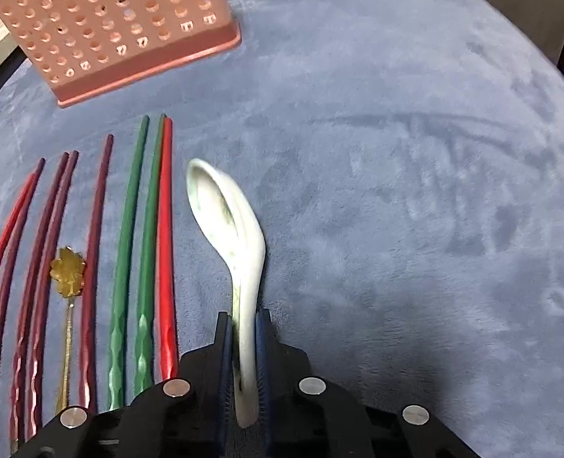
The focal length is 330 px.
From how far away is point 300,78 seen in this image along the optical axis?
212mm

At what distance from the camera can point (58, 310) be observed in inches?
5.88

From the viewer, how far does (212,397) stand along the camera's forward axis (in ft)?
0.24

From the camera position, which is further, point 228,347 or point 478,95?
point 478,95

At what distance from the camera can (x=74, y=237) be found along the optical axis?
172mm

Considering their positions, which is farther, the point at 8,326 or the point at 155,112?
the point at 155,112

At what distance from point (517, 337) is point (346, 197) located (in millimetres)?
105

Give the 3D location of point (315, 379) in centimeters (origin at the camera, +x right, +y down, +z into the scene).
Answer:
(0.9, 3.8, 8.0)

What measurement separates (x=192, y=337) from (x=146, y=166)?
11.1 centimetres

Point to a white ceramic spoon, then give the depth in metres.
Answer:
[227,213], 0.153 metres

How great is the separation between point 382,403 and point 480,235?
0.291ft

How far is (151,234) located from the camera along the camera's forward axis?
0.533 feet

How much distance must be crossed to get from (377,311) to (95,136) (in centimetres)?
22.7

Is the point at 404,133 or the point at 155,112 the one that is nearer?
the point at 404,133

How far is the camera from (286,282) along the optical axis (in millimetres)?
142

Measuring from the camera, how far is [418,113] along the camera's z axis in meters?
0.18

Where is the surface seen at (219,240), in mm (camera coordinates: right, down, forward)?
(-29, 5, 152)

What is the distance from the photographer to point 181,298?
145 millimetres
